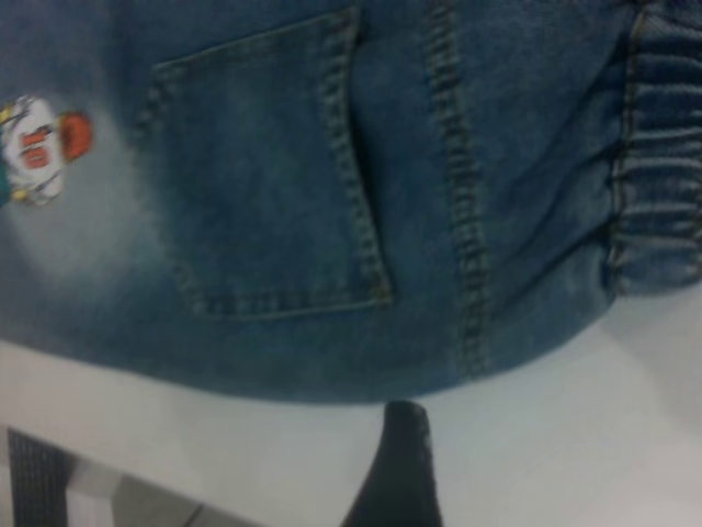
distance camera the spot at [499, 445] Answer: ~26.6 cm
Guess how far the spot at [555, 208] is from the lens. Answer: ~22.3 cm
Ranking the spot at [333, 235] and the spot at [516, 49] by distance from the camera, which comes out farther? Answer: the spot at [333, 235]
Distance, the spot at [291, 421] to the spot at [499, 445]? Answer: ~10.7 cm
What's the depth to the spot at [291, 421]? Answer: ~32.8 cm
